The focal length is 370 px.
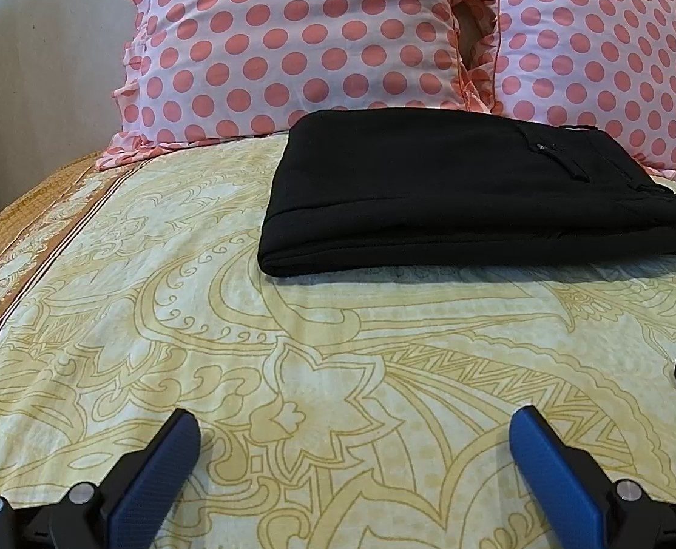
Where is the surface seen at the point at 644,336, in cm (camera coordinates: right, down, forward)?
(15.1, 2.6, 13.6)

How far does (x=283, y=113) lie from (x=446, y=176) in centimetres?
24.6

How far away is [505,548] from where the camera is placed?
0.076m

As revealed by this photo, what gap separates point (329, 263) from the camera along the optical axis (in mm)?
178

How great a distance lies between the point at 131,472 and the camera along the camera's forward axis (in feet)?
0.238

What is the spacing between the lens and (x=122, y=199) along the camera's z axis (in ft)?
0.981

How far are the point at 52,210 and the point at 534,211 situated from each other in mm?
440

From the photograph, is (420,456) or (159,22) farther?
(159,22)

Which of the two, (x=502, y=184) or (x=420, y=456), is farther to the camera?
(x=502, y=184)

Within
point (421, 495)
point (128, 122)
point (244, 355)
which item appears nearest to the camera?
point (421, 495)

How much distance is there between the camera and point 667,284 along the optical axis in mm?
169

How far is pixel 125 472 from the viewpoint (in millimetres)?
72

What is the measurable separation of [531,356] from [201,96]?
0.425m

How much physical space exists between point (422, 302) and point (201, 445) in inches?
4.34

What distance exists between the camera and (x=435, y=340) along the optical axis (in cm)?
14.5

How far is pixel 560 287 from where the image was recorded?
0.169m

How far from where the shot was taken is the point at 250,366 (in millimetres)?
139

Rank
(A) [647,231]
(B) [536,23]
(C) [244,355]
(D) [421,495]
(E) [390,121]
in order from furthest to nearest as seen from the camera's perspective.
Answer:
1. (B) [536,23]
2. (E) [390,121]
3. (A) [647,231]
4. (C) [244,355]
5. (D) [421,495]

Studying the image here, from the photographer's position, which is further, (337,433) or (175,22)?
(175,22)

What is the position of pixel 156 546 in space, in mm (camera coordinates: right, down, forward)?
(-57, 79, 80)

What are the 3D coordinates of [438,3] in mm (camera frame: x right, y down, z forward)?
(118, -343, 362)

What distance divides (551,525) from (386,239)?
137mm
